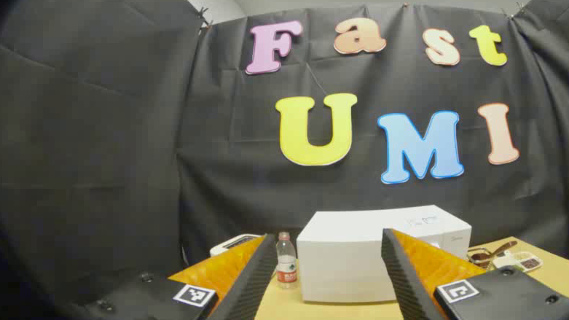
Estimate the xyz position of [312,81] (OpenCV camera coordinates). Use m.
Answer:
(0.123, -0.405, 0.997)

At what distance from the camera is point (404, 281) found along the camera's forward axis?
87 mm

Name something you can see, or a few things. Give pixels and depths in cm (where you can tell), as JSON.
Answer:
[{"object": "water bottle", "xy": [287, 262]}, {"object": "white microwave oven", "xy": [359, 256], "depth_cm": 50.0}]

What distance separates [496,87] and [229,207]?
57.08 inches

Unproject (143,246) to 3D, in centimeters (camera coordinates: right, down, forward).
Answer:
(-61.1, 43.1, 79.6)

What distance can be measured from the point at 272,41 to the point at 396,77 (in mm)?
687

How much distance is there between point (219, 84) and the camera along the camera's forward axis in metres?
1.117

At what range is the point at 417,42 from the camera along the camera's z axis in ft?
2.847

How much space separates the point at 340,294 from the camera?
524 mm

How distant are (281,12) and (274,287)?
1537 millimetres

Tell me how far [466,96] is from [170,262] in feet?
5.322

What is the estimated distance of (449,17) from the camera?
2.708 feet

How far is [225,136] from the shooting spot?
1055mm

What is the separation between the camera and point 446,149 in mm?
796

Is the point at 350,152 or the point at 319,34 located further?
the point at 319,34

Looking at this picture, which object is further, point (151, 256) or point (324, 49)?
point (324, 49)

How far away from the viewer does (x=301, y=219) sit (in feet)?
3.074
